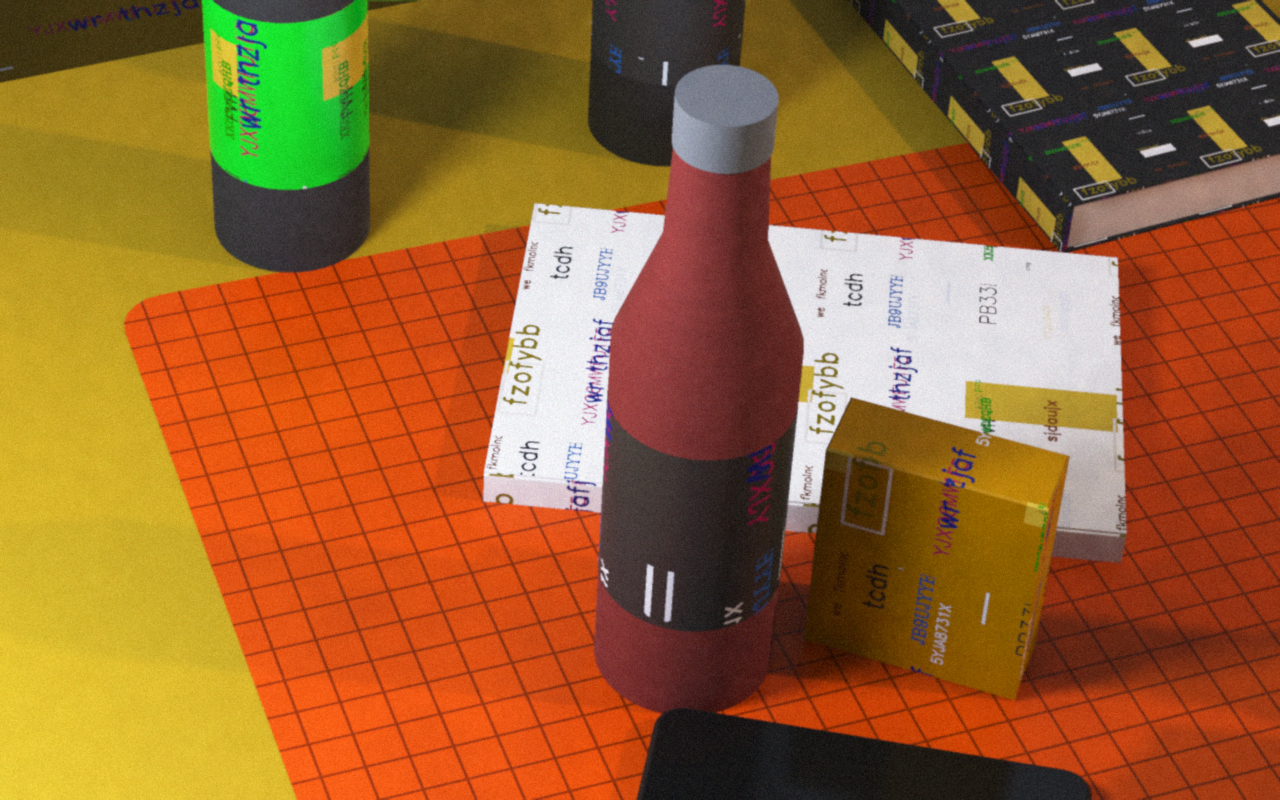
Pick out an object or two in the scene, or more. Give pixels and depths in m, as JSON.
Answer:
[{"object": "bottle", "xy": [701, 419], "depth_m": 0.969}]

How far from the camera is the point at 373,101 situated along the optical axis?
1302 millimetres

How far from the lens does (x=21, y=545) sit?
110.2 cm

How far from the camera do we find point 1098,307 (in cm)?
120.3

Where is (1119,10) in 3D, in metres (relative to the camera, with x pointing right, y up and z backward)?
(0.199, 0.162, -1.332)

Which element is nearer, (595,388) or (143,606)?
(143,606)

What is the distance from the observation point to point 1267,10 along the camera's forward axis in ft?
4.386

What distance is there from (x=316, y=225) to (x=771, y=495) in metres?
0.276

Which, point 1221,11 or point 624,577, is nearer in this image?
point 624,577

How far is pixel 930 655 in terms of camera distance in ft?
3.505

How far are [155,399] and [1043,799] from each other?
35.7cm

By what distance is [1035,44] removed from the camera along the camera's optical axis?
1311mm

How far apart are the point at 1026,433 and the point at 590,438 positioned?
15.7 cm

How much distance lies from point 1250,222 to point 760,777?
36.9 centimetres

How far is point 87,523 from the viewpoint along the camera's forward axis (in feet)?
3.647

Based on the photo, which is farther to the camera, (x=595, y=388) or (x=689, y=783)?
(x=595, y=388)

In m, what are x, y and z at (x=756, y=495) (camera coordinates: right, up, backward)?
(0.036, -0.030, -0.998)

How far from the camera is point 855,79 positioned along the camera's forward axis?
1329 millimetres
